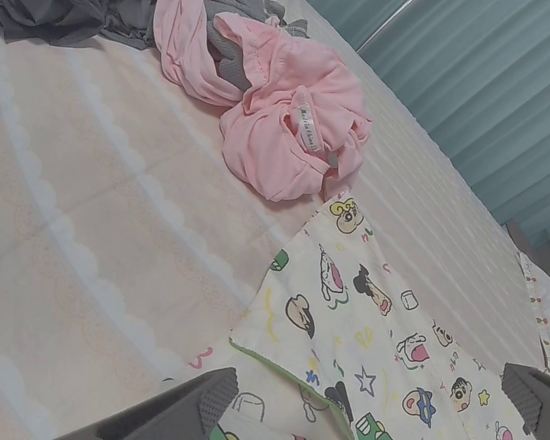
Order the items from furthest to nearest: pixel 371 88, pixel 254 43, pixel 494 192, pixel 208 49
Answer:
pixel 494 192 → pixel 371 88 → pixel 208 49 → pixel 254 43

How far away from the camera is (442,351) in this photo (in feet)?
0.947

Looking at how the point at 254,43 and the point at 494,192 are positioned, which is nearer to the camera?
the point at 254,43

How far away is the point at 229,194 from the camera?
10.85 inches

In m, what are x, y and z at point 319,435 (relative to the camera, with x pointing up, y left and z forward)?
(-0.157, -0.022, 0.174)

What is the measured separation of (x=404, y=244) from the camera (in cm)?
39.9

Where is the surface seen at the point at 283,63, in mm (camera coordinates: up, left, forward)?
(163, -1, 280)

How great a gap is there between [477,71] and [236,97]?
1.326 m

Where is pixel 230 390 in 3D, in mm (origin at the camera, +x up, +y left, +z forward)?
(-64, 20, 100)

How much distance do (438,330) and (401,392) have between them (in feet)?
0.392

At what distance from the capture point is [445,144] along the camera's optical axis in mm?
1237

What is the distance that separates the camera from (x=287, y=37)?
10.92 inches

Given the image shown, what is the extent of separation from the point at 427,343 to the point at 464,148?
4.286 ft

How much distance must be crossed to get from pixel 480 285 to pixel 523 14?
130.4 centimetres

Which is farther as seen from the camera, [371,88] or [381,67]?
[381,67]

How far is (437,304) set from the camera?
354 millimetres

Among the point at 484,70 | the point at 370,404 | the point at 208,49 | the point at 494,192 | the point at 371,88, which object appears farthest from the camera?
the point at 494,192

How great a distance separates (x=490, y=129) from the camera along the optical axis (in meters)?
1.082

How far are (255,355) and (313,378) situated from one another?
4.3 centimetres

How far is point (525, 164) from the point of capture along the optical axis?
41.33 inches

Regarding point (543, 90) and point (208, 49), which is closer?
point (208, 49)

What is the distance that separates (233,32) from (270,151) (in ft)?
0.427

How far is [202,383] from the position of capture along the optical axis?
8.5 cm
